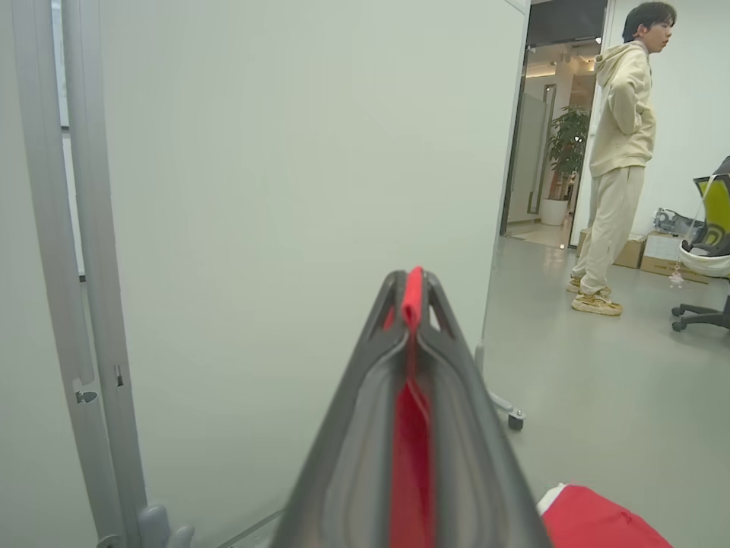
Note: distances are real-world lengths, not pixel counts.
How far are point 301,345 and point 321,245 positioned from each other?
0.21 meters

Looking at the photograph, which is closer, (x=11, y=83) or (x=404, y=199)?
(x=11, y=83)

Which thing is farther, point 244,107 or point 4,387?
point 244,107

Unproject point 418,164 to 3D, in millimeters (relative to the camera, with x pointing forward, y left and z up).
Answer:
(859, -129, 261)

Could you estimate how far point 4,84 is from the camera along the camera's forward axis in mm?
393

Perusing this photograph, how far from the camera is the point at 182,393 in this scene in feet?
2.06

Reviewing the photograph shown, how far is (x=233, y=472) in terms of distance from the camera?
73.6 cm

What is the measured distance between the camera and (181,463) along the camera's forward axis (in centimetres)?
66.0

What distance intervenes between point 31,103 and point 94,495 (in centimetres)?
53.4

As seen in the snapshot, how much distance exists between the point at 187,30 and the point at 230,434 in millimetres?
660

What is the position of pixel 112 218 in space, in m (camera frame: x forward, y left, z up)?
(0.495, 0.322, 0.073)

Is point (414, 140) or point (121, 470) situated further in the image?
point (414, 140)

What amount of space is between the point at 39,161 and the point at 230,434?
51.8cm

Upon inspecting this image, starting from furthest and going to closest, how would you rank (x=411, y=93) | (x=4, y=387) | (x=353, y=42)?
(x=411, y=93), (x=353, y=42), (x=4, y=387)

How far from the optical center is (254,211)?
0.63 meters

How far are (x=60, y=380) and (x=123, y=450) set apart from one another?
158 millimetres

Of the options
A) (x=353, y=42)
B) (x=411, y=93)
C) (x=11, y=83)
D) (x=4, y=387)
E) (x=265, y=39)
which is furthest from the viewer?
(x=411, y=93)

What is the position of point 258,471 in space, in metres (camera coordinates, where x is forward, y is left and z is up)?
(0.778, 0.212, -0.400)

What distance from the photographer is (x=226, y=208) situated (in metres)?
0.60

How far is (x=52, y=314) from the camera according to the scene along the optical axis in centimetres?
47.7

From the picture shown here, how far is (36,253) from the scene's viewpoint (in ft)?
1.48

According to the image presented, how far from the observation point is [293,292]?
721mm

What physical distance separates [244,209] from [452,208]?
57.7cm
